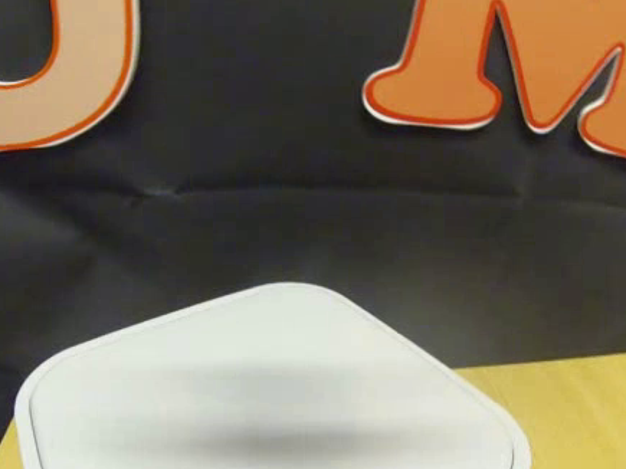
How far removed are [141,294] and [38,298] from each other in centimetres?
14.0

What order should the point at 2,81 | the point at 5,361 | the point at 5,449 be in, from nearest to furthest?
1. the point at 2,81
2. the point at 5,449
3. the point at 5,361

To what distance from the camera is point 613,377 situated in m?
0.604

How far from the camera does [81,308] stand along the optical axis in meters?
0.499

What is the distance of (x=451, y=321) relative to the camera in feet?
1.820

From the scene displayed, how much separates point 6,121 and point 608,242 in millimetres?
680

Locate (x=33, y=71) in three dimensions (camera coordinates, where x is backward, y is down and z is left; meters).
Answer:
(-0.336, -0.182, 0.243)

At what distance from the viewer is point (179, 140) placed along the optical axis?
1.283 feet

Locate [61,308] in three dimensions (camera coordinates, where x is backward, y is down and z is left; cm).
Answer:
(-49.5, 8.6, 30.6)

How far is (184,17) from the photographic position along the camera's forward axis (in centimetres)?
33.0

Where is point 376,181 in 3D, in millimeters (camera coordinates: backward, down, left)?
(-433, -58, -59)

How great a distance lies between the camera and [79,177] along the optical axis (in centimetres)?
40.5

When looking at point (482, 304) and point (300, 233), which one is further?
point (482, 304)

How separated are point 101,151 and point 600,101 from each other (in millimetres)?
476

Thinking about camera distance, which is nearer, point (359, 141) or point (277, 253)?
point (359, 141)

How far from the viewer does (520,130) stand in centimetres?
40.8

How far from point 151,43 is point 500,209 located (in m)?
0.378

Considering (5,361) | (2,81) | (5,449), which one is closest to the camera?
(2,81)

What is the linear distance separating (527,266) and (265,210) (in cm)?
31.6

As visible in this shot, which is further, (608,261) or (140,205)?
(608,261)

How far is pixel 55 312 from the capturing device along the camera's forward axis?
1.628ft

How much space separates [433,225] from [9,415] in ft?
2.264

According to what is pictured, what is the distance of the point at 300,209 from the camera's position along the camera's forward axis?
1.451 ft
